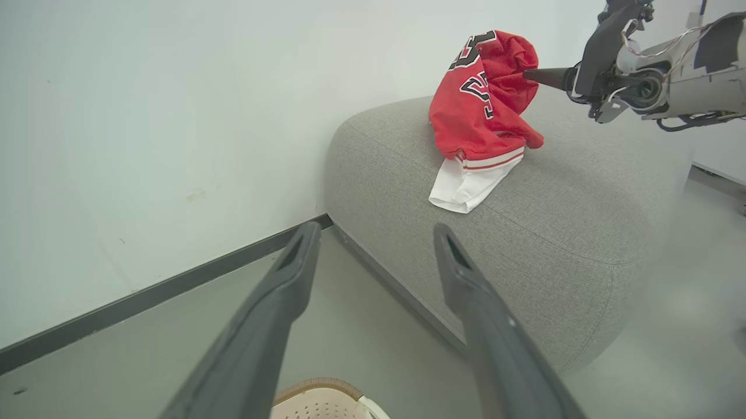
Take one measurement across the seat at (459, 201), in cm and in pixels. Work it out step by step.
Actual size ≈ 53.8 cm
Endpoints: (326, 159), (647, 262)
Apparent size = sqrt((647 - 326)^2 + (262 - 159)^2) = 337 px
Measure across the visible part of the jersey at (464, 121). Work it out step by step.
Actual size ≈ 13.3 cm
Endpoints: (429, 121), (525, 121)
Apparent size = 525 - 429 = 96 px
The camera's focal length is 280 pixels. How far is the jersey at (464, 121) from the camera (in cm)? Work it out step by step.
Depth = focal length * actual size / apparent size = 280 * 13.3 / 96 = 38.8 cm
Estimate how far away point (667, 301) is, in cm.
63.5
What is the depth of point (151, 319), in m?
0.54
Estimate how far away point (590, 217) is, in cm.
35.3
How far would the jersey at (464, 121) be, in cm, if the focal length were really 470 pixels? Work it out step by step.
Depth = focal length * actual size / apparent size = 470 * 13.3 / 96 = 65.1 cm
